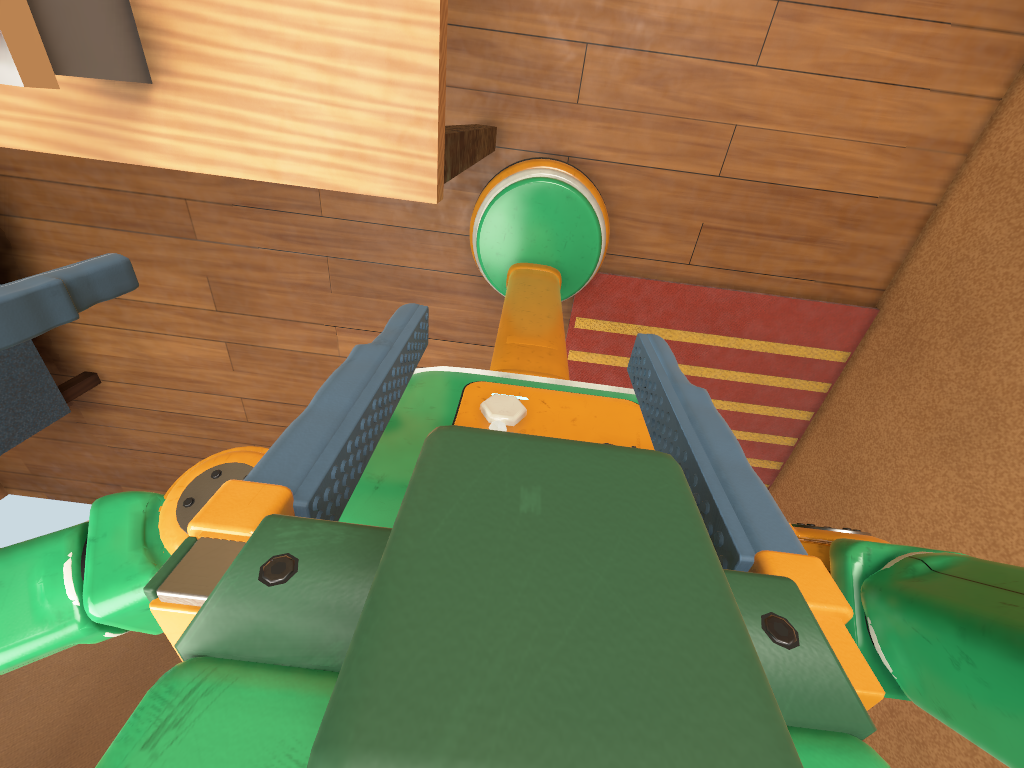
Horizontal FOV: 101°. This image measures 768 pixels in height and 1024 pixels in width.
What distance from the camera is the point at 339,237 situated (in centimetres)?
139.3

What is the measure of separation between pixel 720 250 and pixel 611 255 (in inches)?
13.48

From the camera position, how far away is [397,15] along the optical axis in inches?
16.49

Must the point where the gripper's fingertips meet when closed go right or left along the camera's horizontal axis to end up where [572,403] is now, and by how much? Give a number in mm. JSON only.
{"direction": "right", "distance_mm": 36}

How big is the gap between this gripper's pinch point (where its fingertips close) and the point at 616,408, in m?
0.158

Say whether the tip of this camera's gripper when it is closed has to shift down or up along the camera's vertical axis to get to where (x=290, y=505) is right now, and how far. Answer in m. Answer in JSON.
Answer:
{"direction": "down", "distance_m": 0.041}

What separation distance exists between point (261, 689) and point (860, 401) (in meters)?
1.827

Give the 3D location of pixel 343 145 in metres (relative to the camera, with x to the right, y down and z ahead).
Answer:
(-0.193, -0.273, 0.483)

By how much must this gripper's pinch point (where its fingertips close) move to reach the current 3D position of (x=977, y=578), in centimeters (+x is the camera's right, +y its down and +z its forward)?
(18.1, 9.7, 0.3)

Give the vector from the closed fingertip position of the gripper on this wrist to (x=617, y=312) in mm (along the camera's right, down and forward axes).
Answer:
(355, -228, 1280)

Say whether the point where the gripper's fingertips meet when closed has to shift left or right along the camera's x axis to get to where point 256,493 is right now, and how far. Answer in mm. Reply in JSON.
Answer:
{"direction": "left", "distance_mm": 53}

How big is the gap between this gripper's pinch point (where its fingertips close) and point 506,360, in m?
0.559

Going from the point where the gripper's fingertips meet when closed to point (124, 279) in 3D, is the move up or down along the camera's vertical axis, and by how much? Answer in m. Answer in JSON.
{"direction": "up", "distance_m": 0.033}

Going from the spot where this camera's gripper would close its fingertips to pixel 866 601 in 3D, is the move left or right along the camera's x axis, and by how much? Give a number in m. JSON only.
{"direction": "right", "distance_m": 0.158}

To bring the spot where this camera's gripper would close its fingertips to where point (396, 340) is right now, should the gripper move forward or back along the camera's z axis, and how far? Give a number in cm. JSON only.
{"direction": "back", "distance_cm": 3.2}

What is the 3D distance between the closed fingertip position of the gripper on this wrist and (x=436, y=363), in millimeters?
1491

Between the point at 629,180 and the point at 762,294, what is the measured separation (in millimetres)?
584

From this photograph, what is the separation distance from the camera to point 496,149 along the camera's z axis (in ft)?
4.038

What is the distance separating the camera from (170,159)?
501 millimetres

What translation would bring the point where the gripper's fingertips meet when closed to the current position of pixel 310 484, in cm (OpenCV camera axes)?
(-4.7, 3.8, -8.5)
